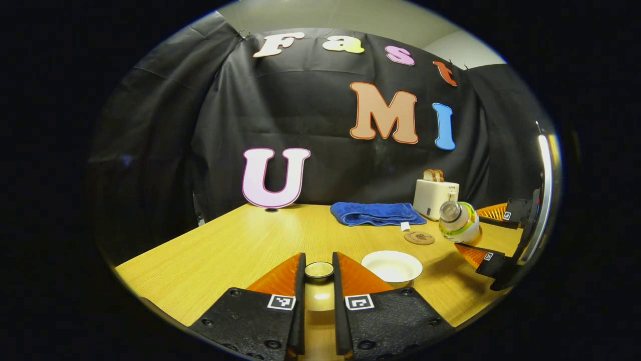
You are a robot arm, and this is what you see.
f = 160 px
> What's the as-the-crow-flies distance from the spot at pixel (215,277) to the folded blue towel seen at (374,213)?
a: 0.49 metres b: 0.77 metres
a
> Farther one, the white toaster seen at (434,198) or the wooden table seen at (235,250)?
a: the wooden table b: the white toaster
b
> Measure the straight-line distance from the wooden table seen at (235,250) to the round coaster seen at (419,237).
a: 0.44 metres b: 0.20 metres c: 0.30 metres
a
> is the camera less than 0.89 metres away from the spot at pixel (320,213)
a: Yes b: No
a
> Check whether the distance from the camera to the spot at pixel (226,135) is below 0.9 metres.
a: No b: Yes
b
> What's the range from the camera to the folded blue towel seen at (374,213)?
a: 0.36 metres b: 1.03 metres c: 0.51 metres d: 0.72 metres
c
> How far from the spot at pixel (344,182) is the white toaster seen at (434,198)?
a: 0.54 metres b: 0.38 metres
b
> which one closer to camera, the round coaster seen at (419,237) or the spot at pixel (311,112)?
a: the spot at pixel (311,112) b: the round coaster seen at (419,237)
b
